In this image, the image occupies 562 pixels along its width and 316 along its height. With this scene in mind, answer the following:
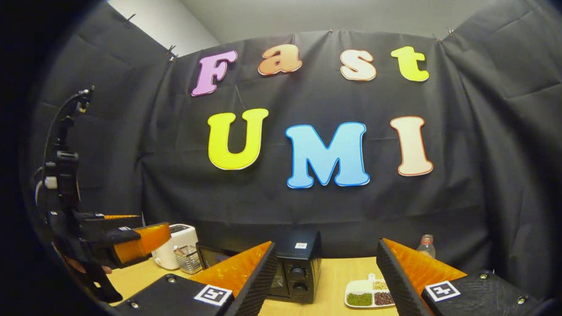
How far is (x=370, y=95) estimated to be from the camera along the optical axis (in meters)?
0.74

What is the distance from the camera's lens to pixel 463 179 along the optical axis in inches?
21.59

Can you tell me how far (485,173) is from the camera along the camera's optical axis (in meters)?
0.47

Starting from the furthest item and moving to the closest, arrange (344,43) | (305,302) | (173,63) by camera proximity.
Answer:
1. (173,63)
2. (344,43)
3. (305,302)

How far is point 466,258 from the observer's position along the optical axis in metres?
0.46

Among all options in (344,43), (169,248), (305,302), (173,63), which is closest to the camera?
(305,302)

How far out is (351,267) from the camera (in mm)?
577

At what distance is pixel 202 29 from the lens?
181.0cm

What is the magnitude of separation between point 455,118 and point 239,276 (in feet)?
3.14

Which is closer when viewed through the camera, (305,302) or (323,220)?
(305,302)

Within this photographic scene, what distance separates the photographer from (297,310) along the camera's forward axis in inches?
14.94

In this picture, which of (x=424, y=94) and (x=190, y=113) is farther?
(x=190, y=113)

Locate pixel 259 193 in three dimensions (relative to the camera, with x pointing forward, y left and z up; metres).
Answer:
(0.819, 0.091, -0.166)

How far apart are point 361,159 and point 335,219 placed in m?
0.28

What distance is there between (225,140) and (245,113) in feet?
0.55

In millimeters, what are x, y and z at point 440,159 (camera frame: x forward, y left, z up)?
(604, -623, -5)

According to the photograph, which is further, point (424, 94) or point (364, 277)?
point (424, 94)

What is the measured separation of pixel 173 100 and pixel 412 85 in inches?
51.27

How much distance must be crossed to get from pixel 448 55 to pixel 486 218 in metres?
0.95

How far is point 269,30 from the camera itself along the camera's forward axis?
1844 millimetres

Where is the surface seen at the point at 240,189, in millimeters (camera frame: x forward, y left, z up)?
(848, 178, -151)

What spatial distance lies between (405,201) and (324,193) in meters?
0.32

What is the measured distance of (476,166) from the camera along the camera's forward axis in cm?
52.6
